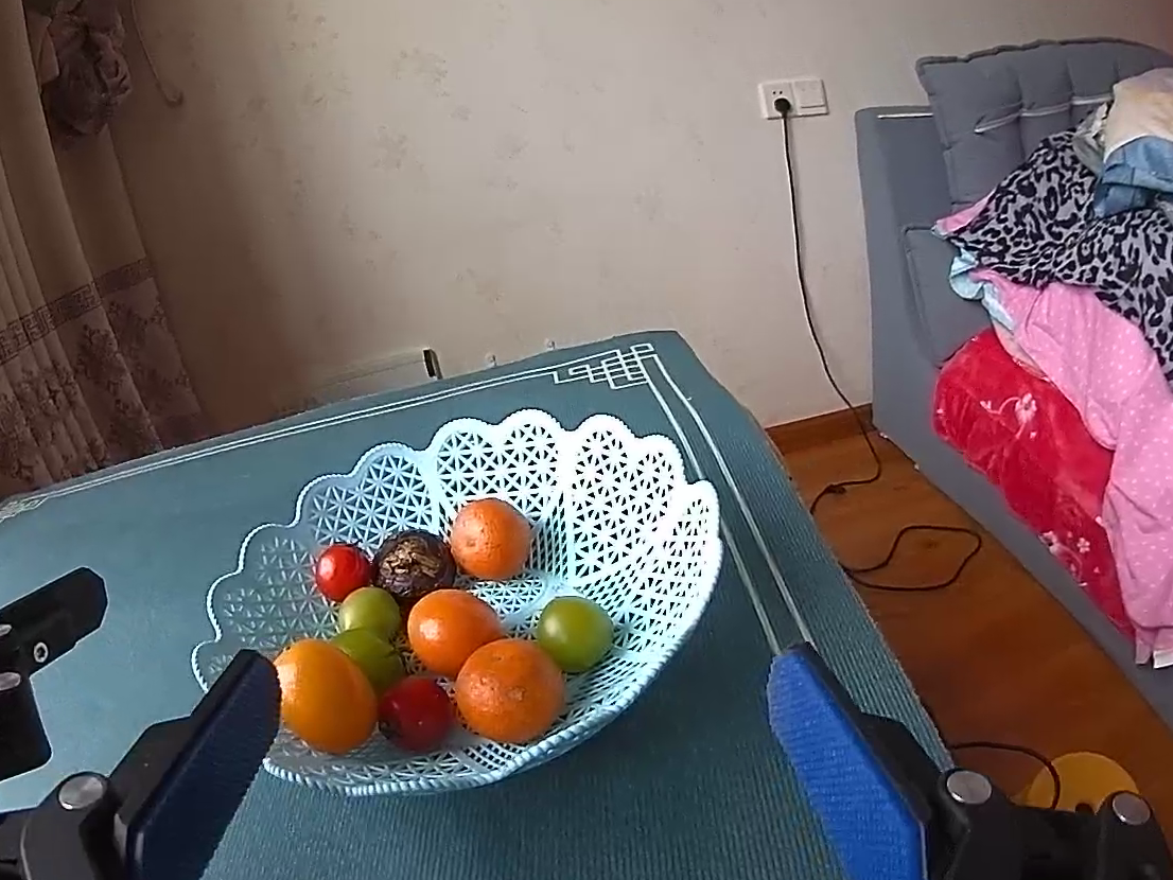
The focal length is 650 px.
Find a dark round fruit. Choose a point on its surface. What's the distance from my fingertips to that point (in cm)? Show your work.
Where the fingertips would meet: pixel (529, 651), depth: about 12.9 cm
Dark round fruit: pixel (415, 564), depth: about 30.1 cm
Ahead = object depth - fingertip depth = 30.1 - 12.9 = 17.2 cm
Right of the fingertips: about -5.2 cm
Down from the fingertips: about 0.7 cm
Distance = sqrt(ahead^2 + right^2 + down^2) = sqrt(17.2^2 + (-5.2)^2 + 0.7^2) = 18.0 cm
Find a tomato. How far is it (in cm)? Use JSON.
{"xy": [415, 717], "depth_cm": 22.7}
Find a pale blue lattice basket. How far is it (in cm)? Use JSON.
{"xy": [627, 534], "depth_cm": 29.2}
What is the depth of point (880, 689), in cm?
21.4
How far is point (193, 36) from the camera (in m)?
1.08
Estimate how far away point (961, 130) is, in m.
1.09
